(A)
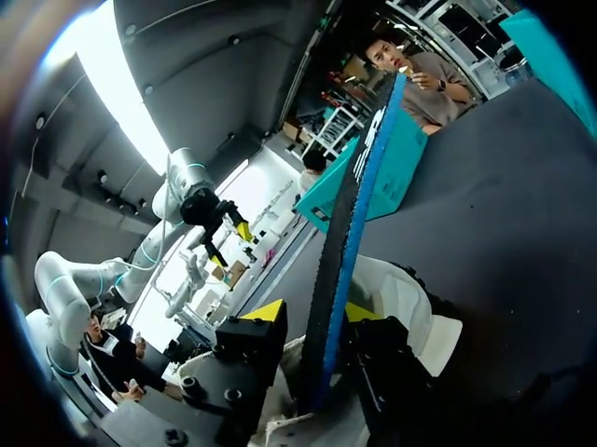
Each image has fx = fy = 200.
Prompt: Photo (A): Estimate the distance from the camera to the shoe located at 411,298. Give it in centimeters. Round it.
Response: 12

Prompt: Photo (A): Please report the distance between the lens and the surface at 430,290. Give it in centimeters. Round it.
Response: 18

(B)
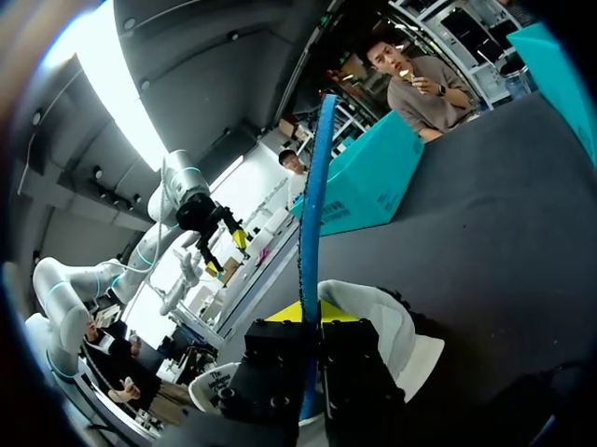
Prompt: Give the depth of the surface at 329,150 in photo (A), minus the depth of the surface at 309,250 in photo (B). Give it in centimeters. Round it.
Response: 401

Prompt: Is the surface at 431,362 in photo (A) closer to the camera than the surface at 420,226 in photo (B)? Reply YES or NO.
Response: YES.

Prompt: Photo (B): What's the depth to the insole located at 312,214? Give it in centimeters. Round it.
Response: 9

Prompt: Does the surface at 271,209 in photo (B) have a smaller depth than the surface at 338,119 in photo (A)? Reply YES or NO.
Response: NO.

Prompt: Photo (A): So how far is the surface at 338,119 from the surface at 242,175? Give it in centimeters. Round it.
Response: 282

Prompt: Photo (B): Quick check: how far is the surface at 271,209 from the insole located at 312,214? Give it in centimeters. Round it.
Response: 424

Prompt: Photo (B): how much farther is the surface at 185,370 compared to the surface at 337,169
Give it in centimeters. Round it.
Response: 32

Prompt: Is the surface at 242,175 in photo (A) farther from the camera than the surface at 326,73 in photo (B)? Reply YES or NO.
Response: YES.

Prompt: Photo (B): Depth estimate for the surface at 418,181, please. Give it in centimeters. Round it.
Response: 38

